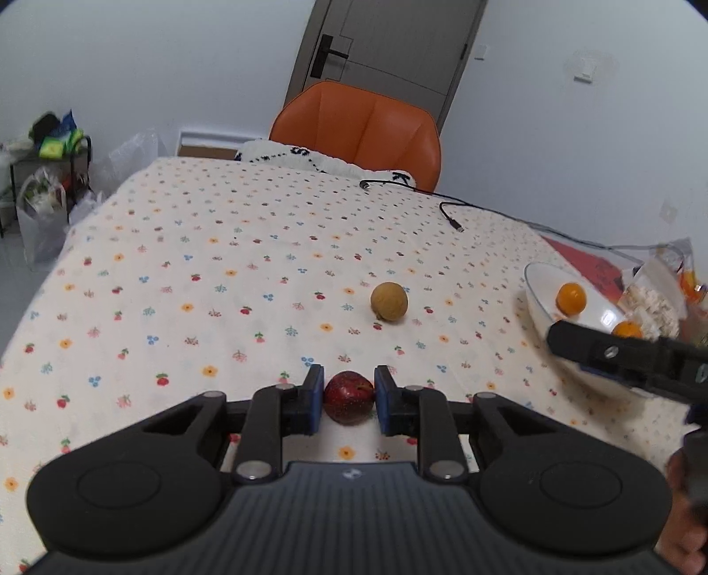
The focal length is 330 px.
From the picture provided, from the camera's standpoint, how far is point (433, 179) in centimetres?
81.7

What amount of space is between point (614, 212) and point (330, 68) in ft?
4.50

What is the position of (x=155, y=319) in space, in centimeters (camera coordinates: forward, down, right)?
(16.7, 1.3, -11.4)

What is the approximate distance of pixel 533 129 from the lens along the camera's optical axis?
42.33 inches

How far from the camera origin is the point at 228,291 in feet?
0.68

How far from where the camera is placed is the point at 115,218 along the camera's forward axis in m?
0.23

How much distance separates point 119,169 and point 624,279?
1804 millimetres

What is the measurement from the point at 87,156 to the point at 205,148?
2.150ft

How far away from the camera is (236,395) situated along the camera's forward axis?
149mm

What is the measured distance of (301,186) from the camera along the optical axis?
1.347 feet

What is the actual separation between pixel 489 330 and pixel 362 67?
159.3 cm

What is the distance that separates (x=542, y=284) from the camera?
32.2 centimetres

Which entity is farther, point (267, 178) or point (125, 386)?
point (267, 178)

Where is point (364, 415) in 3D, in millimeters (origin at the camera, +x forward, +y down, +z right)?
(147, 56, 6)

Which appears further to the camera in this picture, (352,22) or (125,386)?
(352,22)

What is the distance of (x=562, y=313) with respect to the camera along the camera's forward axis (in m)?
0.33

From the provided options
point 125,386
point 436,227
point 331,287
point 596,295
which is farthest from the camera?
point 436,227
